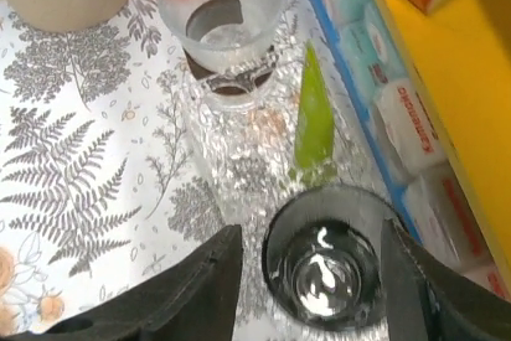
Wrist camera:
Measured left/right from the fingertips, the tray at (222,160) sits 75 mm to the left.
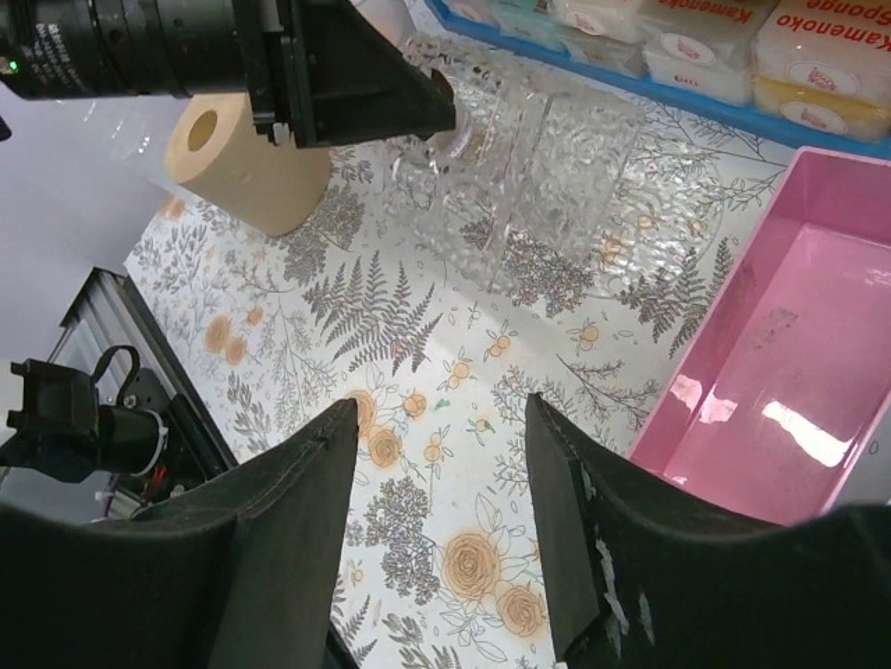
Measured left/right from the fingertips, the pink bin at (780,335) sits 177 mm to the right.
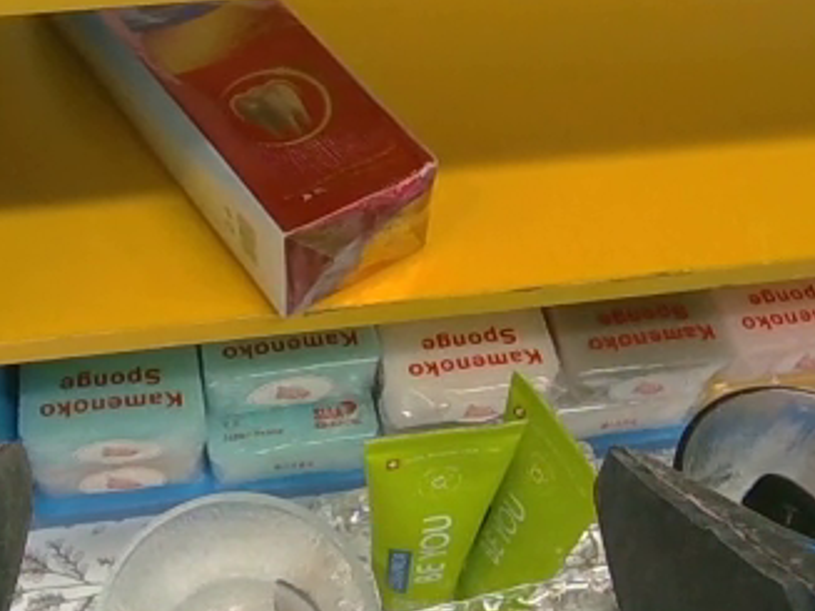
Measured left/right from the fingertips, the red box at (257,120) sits 20 mm to the left.
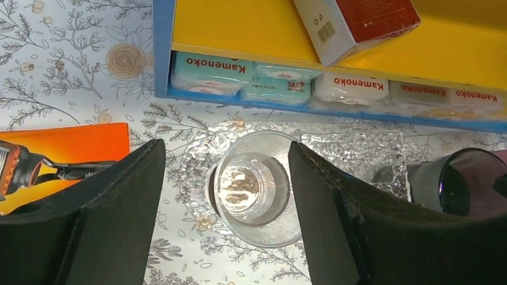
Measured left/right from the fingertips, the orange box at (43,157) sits 166 mm to the left.
